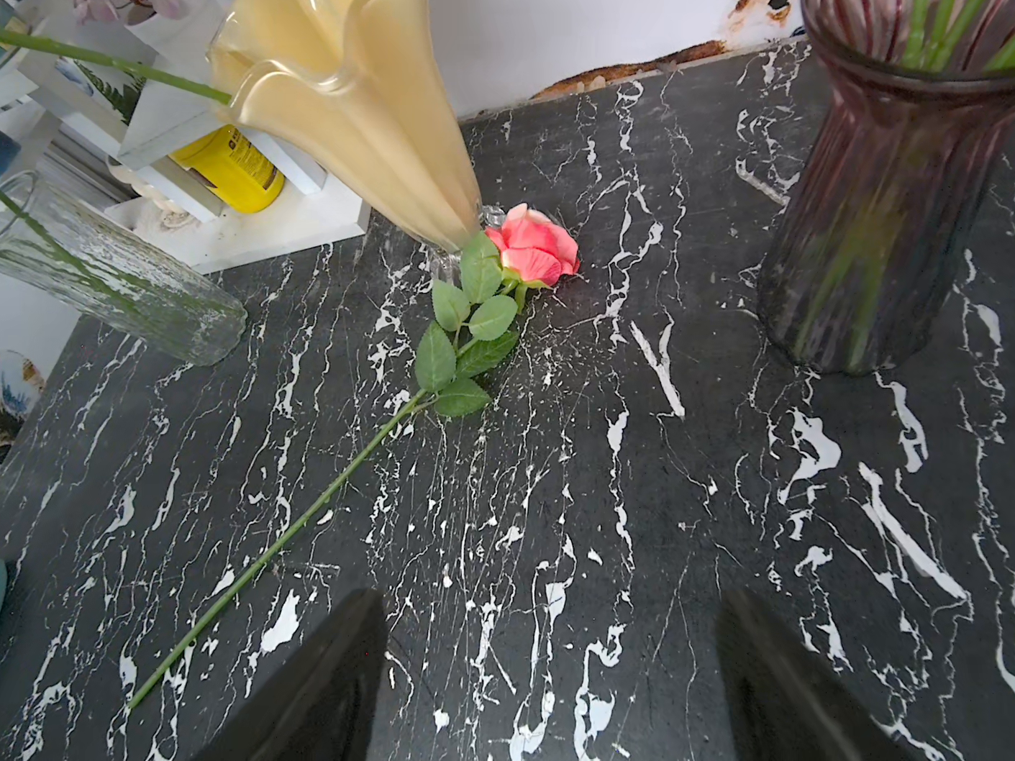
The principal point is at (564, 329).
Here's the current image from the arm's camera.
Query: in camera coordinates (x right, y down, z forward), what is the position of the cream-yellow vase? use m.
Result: (-0.133, -0.123, 0.248)
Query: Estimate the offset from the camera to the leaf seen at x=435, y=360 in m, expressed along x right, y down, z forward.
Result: (-0.094, 0.020, 0.395)
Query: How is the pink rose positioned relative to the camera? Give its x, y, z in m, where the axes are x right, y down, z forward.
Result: (-0.012, -0.066, 0.388)
